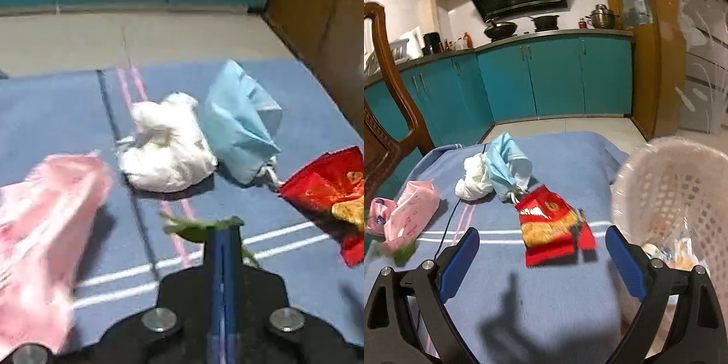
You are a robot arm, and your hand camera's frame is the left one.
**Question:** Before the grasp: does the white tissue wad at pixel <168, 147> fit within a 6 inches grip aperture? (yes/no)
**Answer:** yes

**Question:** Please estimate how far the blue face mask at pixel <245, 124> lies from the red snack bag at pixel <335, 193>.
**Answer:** Close to 3.3 inches.

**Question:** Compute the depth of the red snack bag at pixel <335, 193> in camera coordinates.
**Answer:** Maybe 11.4 inches.

